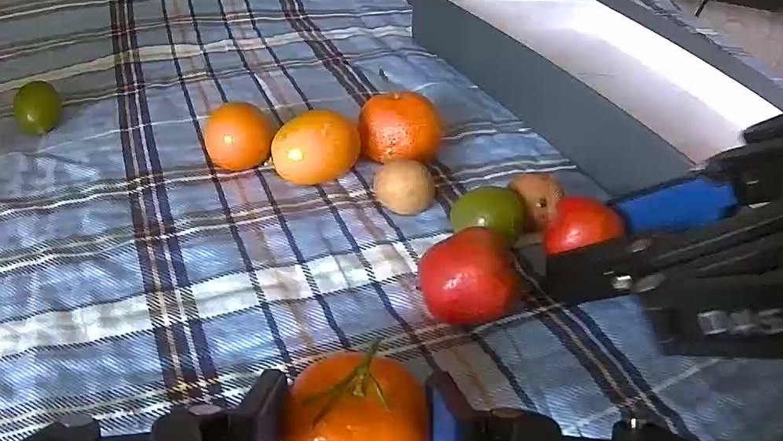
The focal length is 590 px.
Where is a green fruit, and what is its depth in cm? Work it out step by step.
Pixel: (490, 207)
Opposite edges: (453, 204), (524, 218)
Size in pixels = √((524 − 453)² + (218 − 204)²) = 72 px
Actual size ≈ 2.8 cm
Depth = focal length × actual size ÷ size in pixels = 590 × 2.8 ÷ 72 = 22.9 cm
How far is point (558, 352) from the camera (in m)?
0.184
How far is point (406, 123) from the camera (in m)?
0.254
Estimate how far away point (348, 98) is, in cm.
31.4
